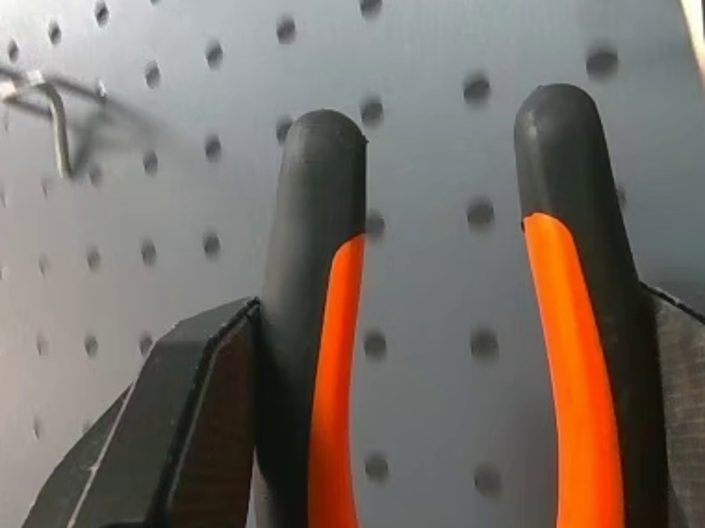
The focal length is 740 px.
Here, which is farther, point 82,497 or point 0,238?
point 0,238

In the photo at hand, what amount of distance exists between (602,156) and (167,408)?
0.199ft

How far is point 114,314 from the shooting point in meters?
0.21

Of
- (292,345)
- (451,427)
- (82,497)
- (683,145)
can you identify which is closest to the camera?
(82,497)

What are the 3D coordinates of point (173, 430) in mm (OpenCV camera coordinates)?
(-16, 15, 68)

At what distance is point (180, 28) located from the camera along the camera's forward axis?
0.20m

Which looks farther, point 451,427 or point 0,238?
point 0,238

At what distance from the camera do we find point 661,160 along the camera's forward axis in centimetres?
13.2

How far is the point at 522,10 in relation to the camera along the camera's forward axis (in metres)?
0.15

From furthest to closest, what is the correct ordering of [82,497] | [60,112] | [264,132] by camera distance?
[60,112] → [264,132] → [82,497]

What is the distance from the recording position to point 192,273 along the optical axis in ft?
0.64

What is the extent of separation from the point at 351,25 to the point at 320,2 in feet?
0.04

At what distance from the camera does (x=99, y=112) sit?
0.22 meters

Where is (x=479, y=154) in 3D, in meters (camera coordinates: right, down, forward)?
(0.027, -0.023, 0.151)

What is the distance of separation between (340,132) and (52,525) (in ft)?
0.19

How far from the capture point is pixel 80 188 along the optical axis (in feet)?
0.72

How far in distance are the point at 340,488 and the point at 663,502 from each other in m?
0.04

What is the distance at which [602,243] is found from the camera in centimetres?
8.7

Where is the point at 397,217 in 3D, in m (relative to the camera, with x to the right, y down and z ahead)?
(0.010, -0.010, 0.161)

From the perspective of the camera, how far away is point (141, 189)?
20.6 cm

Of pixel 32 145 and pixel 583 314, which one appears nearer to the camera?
pixel 583 314

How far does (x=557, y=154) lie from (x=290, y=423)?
47mm

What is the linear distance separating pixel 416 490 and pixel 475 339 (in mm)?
35
